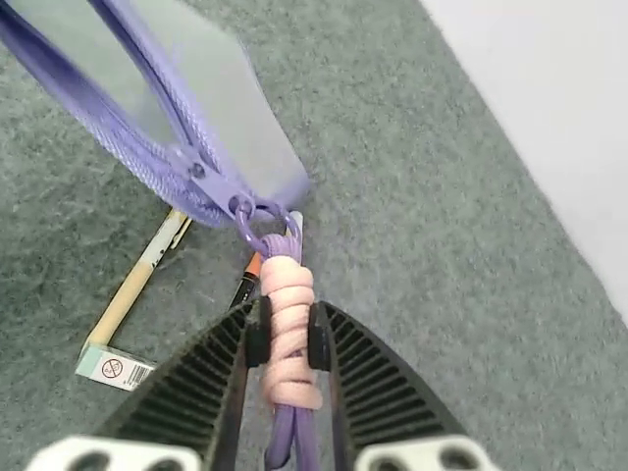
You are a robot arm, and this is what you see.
The surface at <432, 248> and the surface at <448, 15>: which is further from the camera?
A: the surface at <432, 248>
B: the surface at <448, 15>
Answer: B
How far does the camera sit from the surface at <383, 101>?
A: 0.153 m
B: 0.412 m
C: 0.251 m
D: 0.093 m
Answer: B
How far away from the viewer does the surface at <382, 136> sit?
A: 0.637 m
B: 0.399 m
Answer: B
Compute the depth of the surface at <446, 119> in camera coordinates.
A: 0.280 m
B: 0.444 m
Answer: B
Range to the surface at <78, 381>?
A: 0.545 m
B: 0.367 m
C: 0.247 m
D: 0.809 m
Answer: C
What depth does the camera see the surface at <550, 92> at?
A: 0.205 m
B: 0.430 m
Answer: B
Judging from the image, how far is the surface at <432, 248> from the surface at <383, 101>?
A: 0.238 m
B: 0.144 m
Answer: B
